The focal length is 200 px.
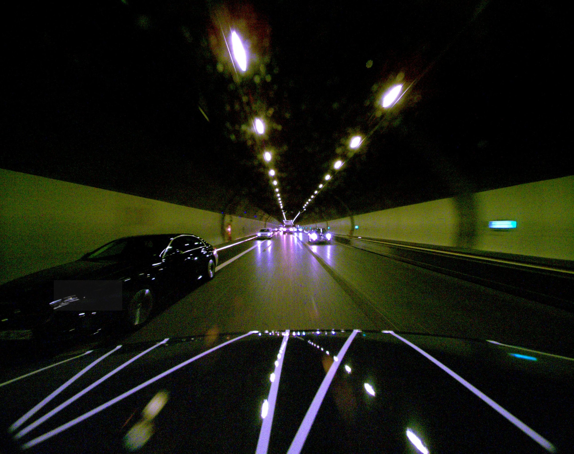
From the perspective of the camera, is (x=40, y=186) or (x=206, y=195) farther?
(x=206, y=195)

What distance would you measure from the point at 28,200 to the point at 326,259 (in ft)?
33.1

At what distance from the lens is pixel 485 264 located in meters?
7.63

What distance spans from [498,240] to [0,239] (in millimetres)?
17405

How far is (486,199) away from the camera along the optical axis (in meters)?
10.0

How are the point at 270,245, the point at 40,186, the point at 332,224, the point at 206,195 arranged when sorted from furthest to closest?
1. the point at 332,224
2. the point at 270,245
3. the point at 206,195
4. the point at 40,186

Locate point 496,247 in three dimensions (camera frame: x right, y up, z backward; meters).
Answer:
(9.90, -0.84, -9.59)

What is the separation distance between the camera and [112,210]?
7794 mm

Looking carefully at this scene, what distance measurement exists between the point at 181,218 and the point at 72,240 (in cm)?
651

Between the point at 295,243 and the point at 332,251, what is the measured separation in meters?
7.32

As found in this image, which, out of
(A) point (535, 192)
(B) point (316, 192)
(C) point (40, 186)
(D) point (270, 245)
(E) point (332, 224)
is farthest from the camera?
(E) point (332, 224)

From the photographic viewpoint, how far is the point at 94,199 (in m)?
7.00

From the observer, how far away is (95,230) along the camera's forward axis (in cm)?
718

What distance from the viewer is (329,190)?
30444 mm

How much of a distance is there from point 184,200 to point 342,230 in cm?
2987

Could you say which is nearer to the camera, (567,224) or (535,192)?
(567,224)

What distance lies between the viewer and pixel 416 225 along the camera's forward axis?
51.8 ft

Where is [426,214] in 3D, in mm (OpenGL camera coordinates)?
(9970, 1082, -14495)

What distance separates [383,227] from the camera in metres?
21.3

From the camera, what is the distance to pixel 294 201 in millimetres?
53420

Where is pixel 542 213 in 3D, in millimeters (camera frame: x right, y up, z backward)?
(10006, 620, -7947)

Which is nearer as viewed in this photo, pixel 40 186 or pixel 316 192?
pixel 40 186

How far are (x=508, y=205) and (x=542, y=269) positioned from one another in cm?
389
